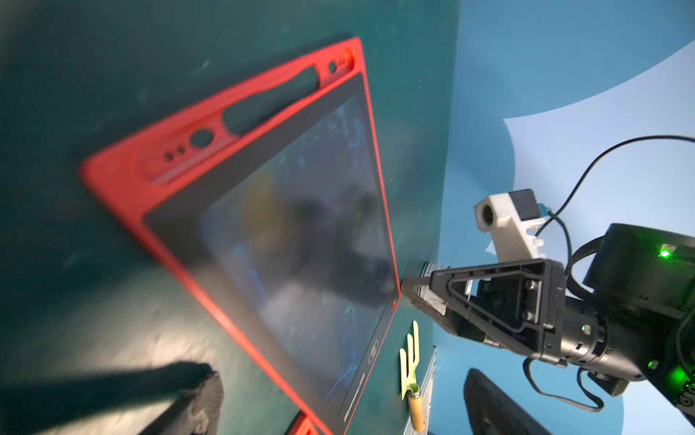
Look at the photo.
- Relative to the camera, is the spot at (383, 63) farther off than the spot at (287, 27)?
- Yes.
- Relative to the camera, is the spot at (463, 52) farther off than the spot at (628, 310)?
- Yes.
- Relative to the camera, is the spot at (126, 90) farther off than the spot at (484, 177)?
- No.
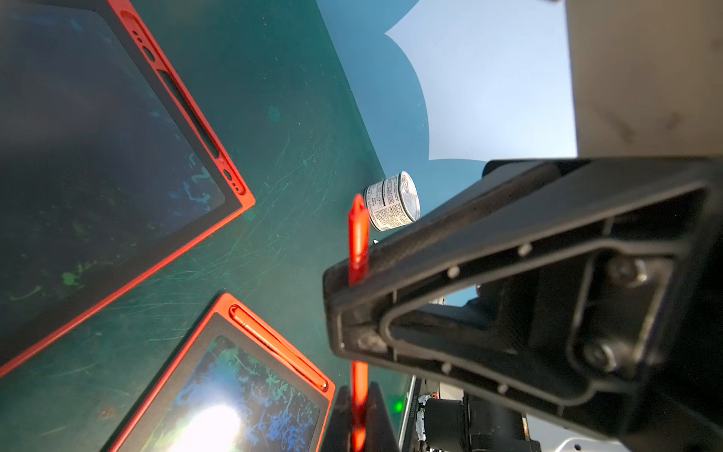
- Relative to the camera, is the spot at (459, 25) farther off than the spot at (237, 118)?
- Yes.
- Relative to the camera, is the spot at (147, 419) farther off than the spot at (212, 84)?
- No.
- Relative to the camera, is the spot at (129, 363) farther off than the spot at (450, 420)?
- No.
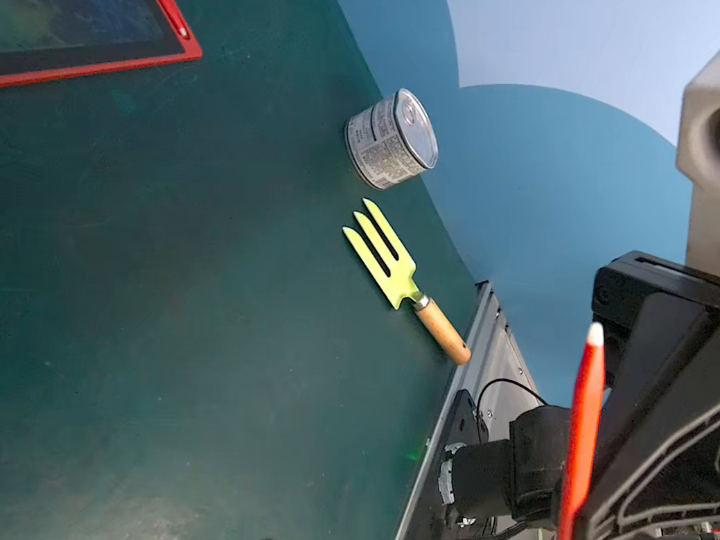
- Relative to the camera, is the spot at (353, 5) farther off than the spot at (72, 91)?
- Yes.
- Relative to the camera, is the spot at (28, 279) farther off than the spot at (535, 274)?
- No.
- Relative to the camera, is the spot at (91, 251) farther off than the spot at (520, 77)?
- No.
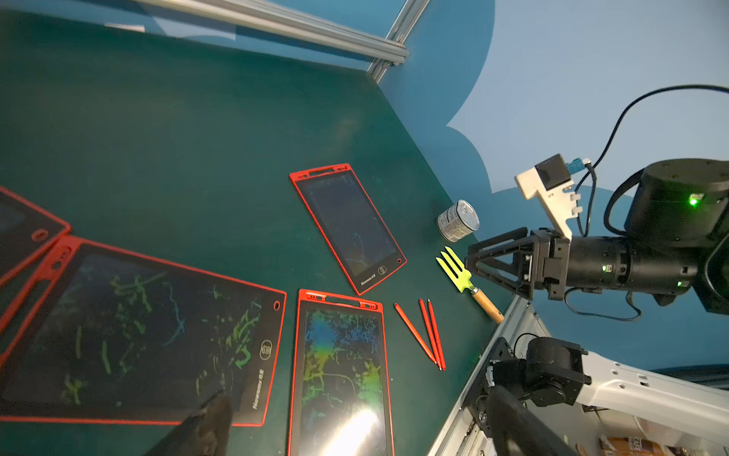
- Relative to the camera, is the spot at (575, 381) farther off than the spot at (305, 132)?
- No.
- Relative to the camera, is the spot at (654, 281) farther off than the spot at (174, 149)?
- No.
- Relative to the camera, is the spot at (306, 200) farther off than the spot at (85, 214)?
- Yes.
